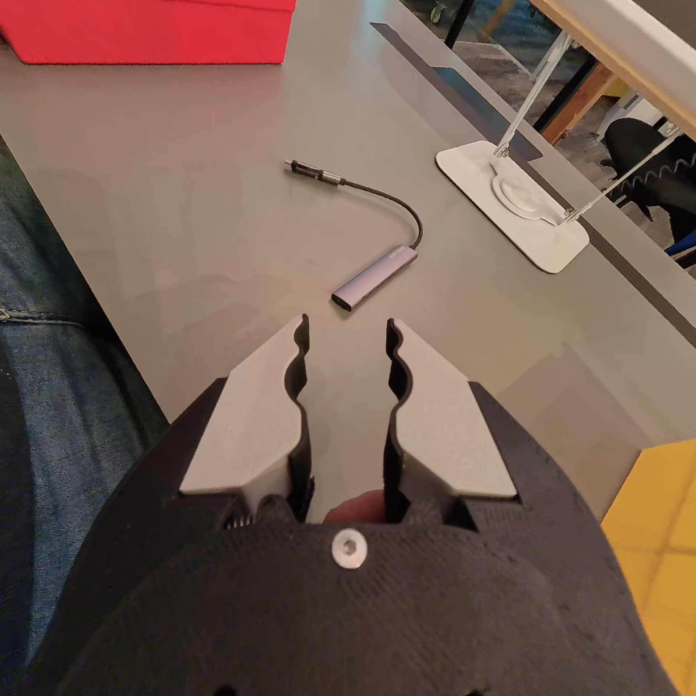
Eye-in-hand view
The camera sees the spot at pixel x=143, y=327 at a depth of 18.9 cm.
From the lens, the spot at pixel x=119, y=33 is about 26.6 cm away.
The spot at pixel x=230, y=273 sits 22.7 cm from the camera.
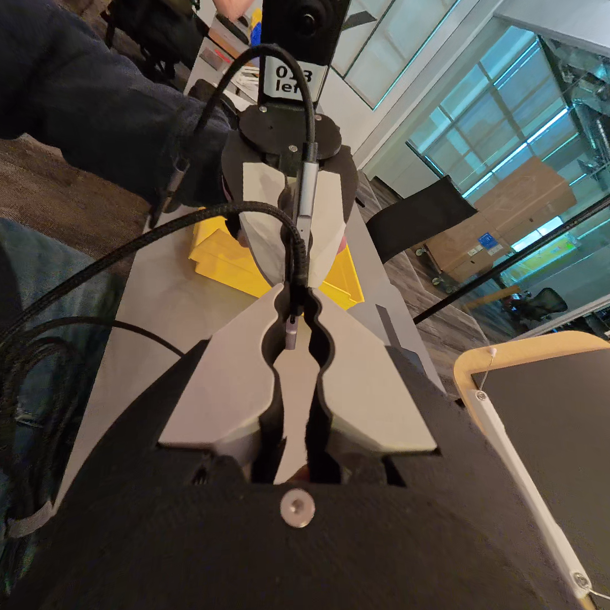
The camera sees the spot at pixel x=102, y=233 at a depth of 117.4 cm.
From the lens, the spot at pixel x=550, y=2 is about 331.2 cm away.
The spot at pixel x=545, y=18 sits 331.1 cm from the camera.
